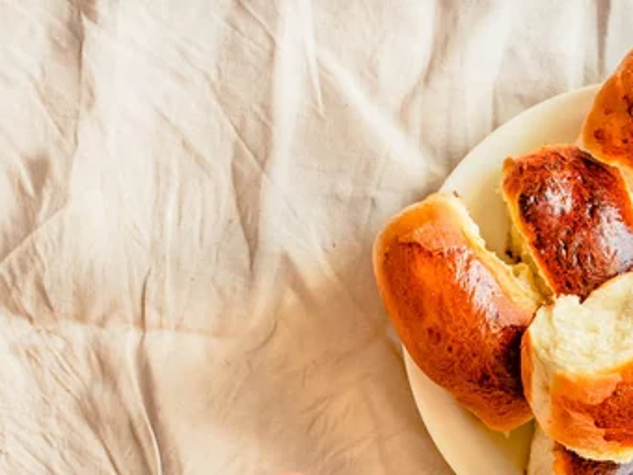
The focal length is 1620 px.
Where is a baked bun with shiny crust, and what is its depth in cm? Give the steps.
Position in the image: (457, 308)
Endpoints: (408, 207), (514, 427)
Size in pixels = sqrt((514 - 408)^2 + (427 - 207)^2) = 244 px
Real size ≈ 11.8 cm
Distance from the camera = focal length * real size / size in pixels = 1620 * 11.8 / 244 = 78.3 cm
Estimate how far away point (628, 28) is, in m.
0.866
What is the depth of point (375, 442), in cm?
85.3
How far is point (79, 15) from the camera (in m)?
0.860
